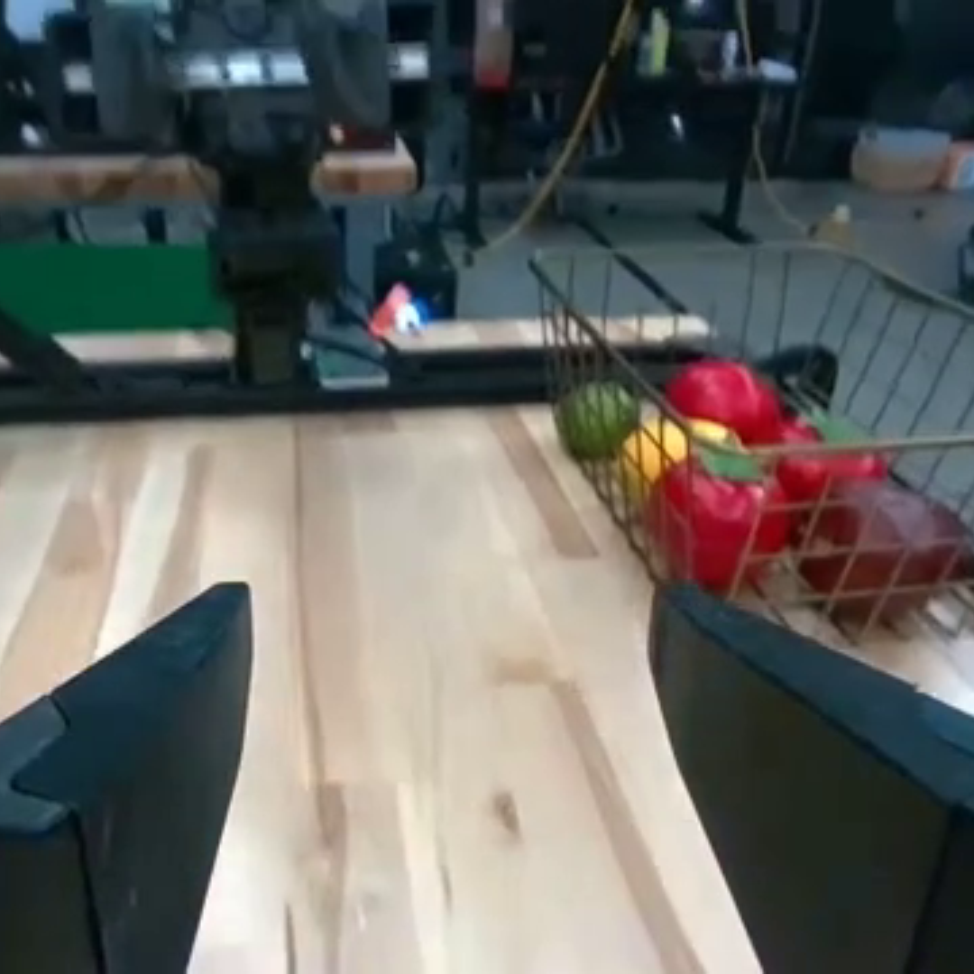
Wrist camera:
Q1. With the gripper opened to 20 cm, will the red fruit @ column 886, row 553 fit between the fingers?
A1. yep

